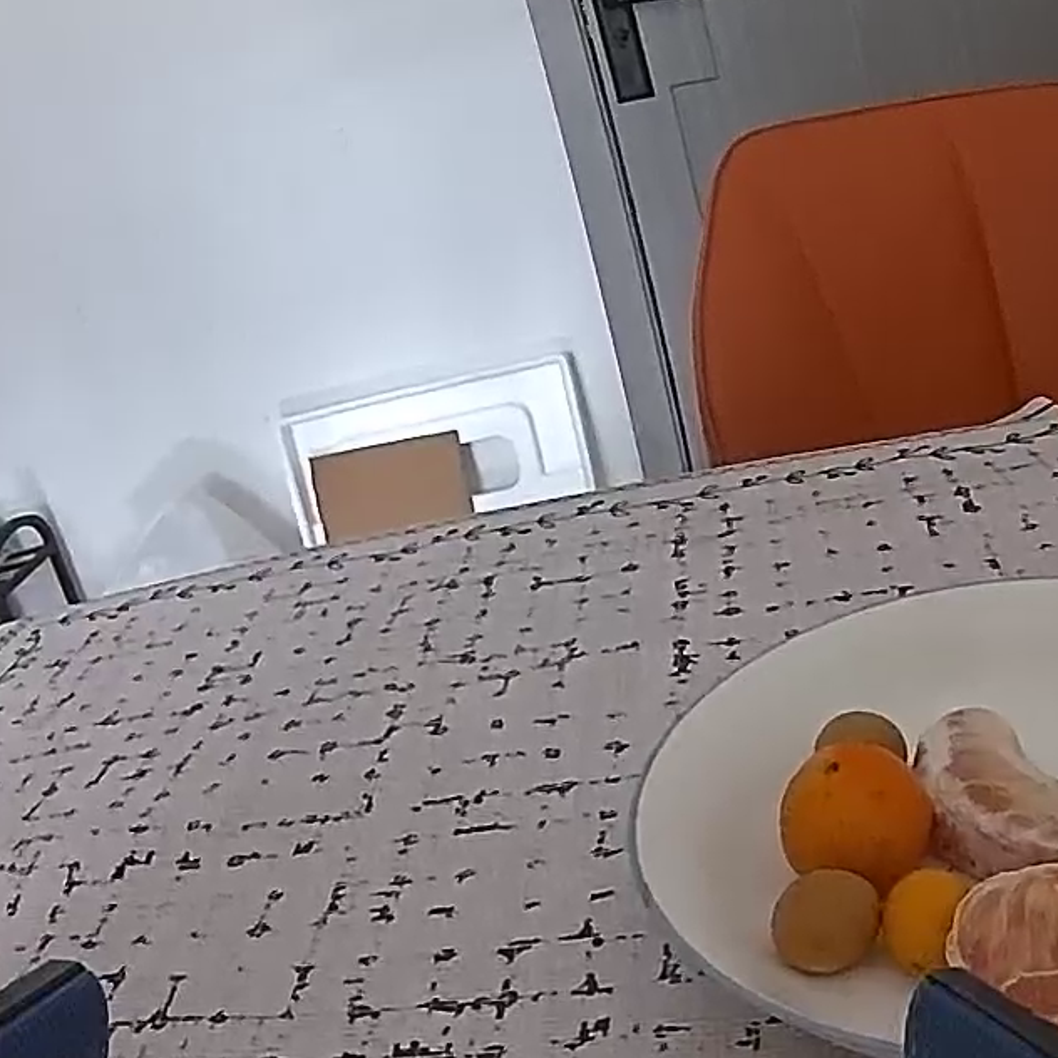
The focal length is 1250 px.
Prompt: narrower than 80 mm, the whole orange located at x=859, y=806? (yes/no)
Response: yes

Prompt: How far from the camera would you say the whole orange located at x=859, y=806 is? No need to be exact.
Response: 306 mm

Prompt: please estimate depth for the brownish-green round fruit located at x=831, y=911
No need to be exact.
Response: 290 mm

